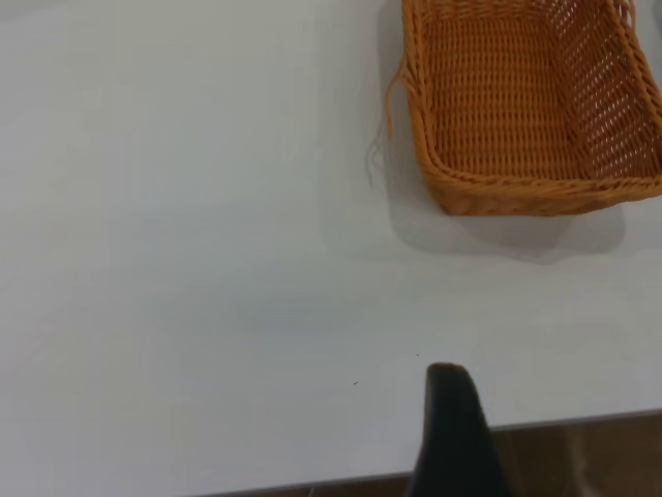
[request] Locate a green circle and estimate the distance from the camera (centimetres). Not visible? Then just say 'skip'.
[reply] skip
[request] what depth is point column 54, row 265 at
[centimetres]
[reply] That's 51.9 cm.
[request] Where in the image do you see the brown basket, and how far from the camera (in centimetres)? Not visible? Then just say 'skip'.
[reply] column 528, row 114, 60.4 cm
